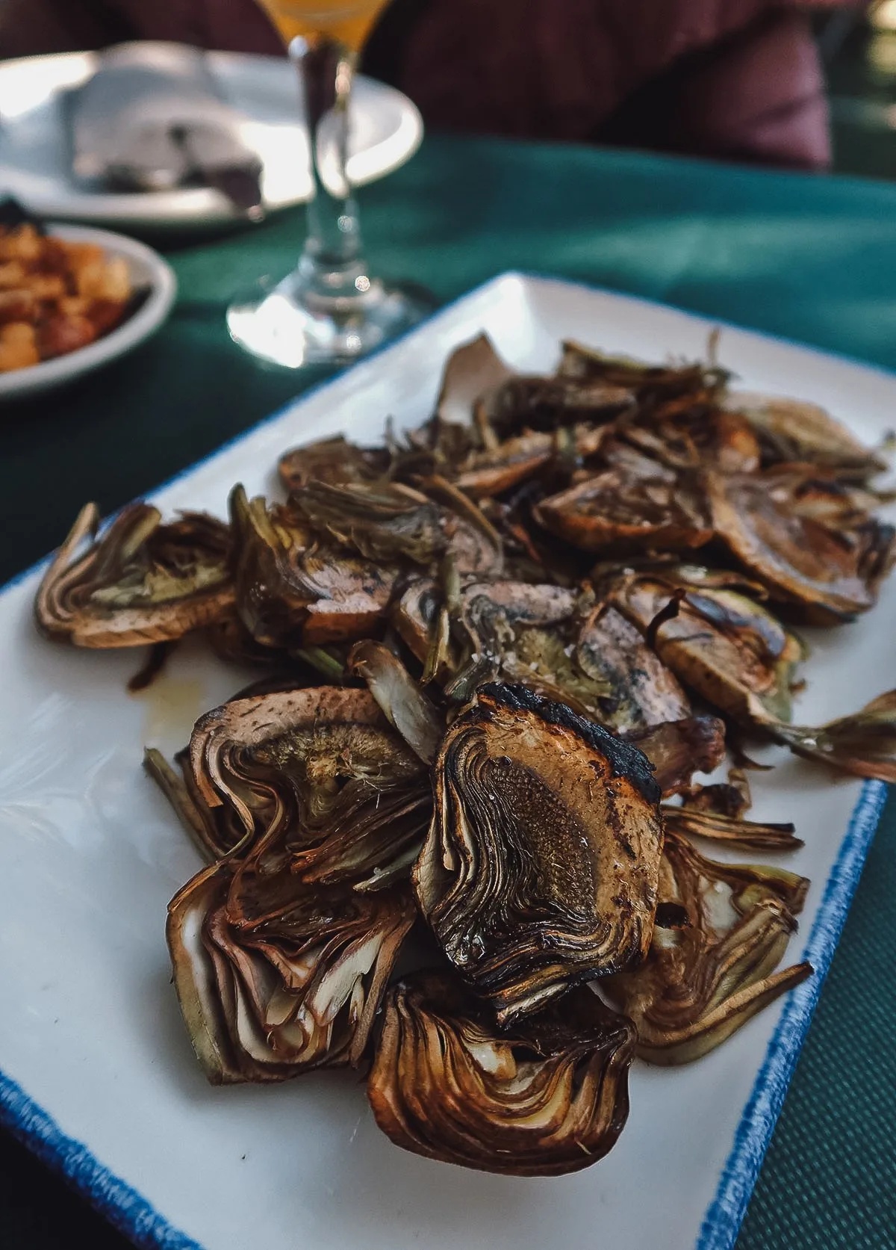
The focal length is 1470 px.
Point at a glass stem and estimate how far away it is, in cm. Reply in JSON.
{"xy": [329, 178], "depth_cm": 44.9}
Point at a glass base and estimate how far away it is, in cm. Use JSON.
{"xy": [320, 321], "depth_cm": 45.0}
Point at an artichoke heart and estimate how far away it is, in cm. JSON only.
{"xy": [537, 849], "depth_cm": 27.6}
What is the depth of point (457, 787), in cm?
27.5
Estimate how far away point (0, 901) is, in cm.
28.2
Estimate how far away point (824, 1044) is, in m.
0.29
